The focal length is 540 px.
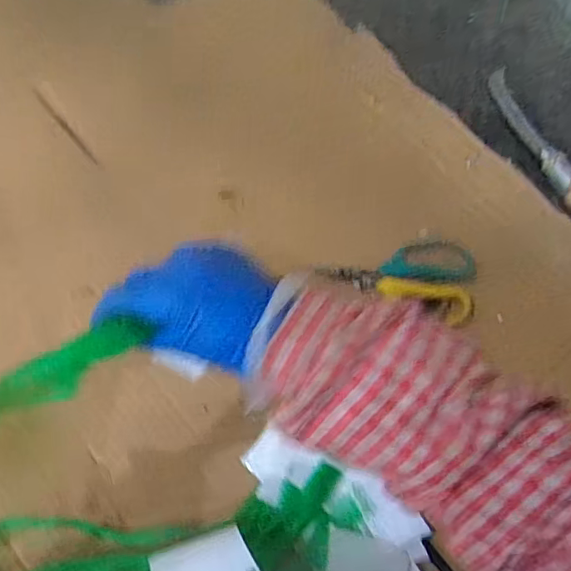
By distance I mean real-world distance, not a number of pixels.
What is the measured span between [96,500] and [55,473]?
0.136ft

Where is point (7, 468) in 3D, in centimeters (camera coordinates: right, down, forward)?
(-22.7, 15.0, 39.6)

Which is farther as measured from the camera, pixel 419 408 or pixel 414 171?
pixel 414 171

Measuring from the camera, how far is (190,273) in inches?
12.68

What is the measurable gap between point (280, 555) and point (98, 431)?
17.6 centimetres

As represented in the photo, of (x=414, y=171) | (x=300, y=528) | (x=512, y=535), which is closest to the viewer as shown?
(x=512, y=535)

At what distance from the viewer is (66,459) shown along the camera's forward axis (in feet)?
1.32

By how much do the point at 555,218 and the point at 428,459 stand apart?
0.32m

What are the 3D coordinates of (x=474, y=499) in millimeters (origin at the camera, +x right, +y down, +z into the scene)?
(94, 111, 274)

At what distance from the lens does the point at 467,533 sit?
27.9 cm

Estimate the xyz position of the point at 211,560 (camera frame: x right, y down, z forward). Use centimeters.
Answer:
(-4.8, 17.9, 32.0)

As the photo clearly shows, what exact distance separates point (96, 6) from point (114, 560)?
0.57 metres

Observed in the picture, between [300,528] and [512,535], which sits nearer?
[512,535]

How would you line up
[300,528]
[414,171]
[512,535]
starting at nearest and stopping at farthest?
[512,535] → [300,528] → [414,171]

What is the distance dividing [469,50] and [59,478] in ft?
1.95

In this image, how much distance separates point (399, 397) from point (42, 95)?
0.47m

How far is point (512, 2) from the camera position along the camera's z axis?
693 millimetres

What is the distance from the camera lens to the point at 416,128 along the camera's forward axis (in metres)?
0.58

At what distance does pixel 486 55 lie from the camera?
25.48 inches

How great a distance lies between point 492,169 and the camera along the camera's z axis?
0.55m

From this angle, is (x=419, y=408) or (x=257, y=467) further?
(x=257, y=467)

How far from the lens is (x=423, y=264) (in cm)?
51.0

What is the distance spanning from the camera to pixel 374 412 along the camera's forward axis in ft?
0.92
